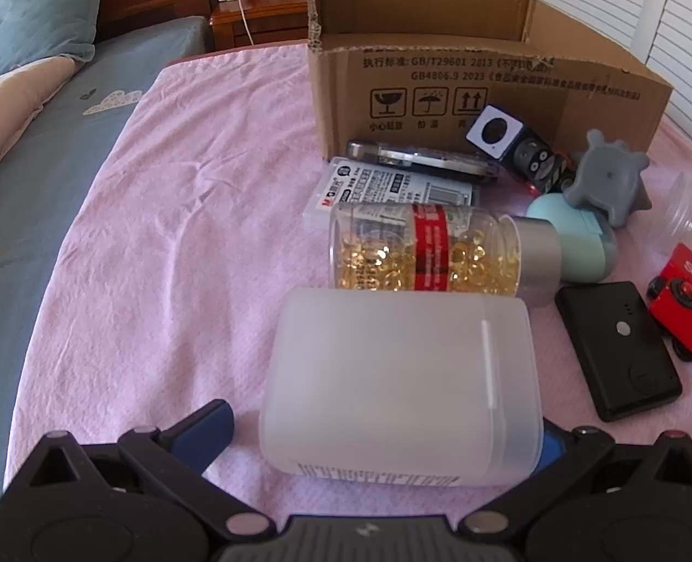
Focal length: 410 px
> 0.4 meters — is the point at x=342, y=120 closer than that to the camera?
Yes.
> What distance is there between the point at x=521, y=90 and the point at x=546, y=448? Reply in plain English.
It's about 0.199 meters.
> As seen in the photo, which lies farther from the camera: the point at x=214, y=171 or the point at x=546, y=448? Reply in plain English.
I'd go with the point at x=214, y=171.
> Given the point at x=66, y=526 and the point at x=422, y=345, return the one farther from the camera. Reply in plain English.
Farther: the point at x=422, y=345
